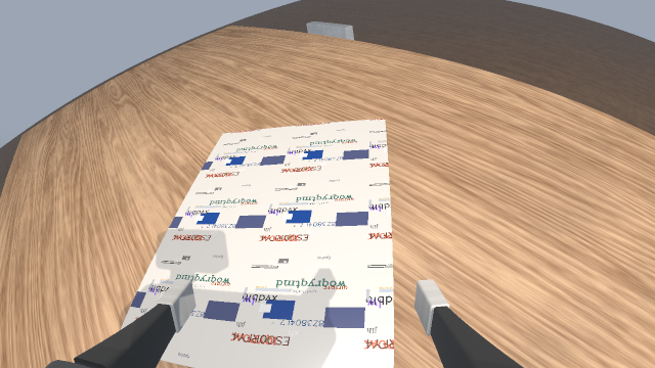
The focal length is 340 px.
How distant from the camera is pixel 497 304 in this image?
0.195m

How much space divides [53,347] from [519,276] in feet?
1.269

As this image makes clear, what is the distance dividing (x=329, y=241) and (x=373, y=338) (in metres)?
0.089

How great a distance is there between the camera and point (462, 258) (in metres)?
0.229

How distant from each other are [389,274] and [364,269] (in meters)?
0.018

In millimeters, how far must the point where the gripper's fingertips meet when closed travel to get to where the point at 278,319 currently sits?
99

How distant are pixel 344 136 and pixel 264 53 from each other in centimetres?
41.0

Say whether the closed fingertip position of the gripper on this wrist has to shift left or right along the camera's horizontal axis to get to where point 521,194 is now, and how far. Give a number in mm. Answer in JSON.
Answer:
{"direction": "right", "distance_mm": 181}

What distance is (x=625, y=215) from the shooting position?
21.9 centimetres

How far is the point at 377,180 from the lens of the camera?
12.17 inches

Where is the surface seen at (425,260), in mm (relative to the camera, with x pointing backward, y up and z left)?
(-234, -55, -71)

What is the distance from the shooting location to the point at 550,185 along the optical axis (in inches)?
10.44

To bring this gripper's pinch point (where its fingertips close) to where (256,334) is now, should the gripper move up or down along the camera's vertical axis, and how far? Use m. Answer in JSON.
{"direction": "down", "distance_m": 0.055}

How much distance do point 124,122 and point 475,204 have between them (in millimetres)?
591

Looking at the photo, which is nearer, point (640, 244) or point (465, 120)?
point (640, 244)

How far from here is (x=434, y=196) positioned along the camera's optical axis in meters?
0.281

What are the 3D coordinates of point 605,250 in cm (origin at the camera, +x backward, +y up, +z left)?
(-20.1, -5.3, -22.0)

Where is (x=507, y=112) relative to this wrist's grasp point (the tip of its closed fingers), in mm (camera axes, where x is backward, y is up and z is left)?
(-235, 133, -229)

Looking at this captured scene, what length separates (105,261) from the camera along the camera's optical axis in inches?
11.02

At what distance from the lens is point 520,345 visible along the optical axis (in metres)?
0.170

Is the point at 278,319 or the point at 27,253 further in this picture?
the point at 27,253

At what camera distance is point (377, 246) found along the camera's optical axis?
0.251 meters

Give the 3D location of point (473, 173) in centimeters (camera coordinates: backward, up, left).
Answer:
(-29.6, 1.0, -13.6)

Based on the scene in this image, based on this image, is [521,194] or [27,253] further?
[27,253]

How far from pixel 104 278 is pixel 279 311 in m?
0.182
